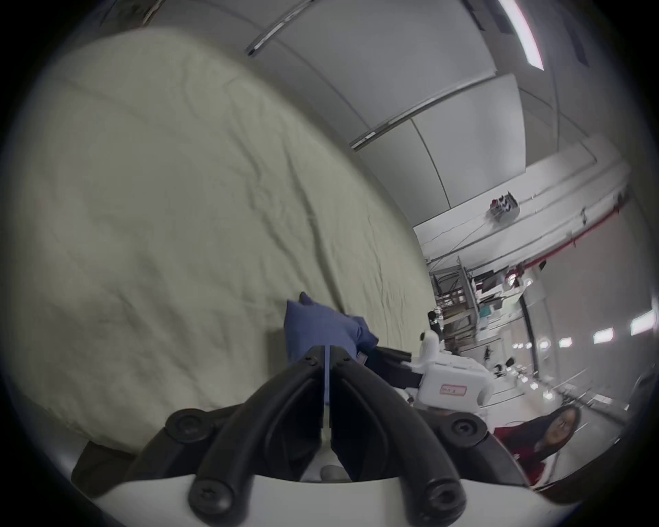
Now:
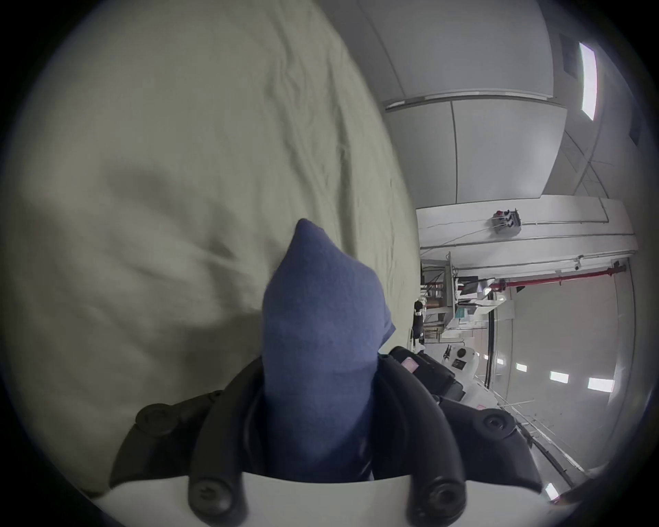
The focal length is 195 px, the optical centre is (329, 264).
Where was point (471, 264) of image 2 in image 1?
[483, 260]
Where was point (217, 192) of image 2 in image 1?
[242, 274]
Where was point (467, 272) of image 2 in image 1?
[482, 270]
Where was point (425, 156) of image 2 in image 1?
[406, 175]
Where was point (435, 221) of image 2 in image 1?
[437, 232]
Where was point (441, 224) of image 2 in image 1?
[444, 232]
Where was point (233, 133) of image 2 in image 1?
[241, 241]
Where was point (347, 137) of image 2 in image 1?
[315, 205]
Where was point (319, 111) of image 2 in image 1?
[287, 198]
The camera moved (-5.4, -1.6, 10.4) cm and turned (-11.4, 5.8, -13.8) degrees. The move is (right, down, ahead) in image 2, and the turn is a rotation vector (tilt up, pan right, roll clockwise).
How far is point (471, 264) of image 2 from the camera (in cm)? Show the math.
In image 1: (483, 260)
Lens distortion: too large to triangulate
Depth ≈ 209.9 cm
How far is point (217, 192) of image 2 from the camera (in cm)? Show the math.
In image 1: (242, 274)
Lens distortion: too large to triangulate
Depth ≈ 8.9 cm
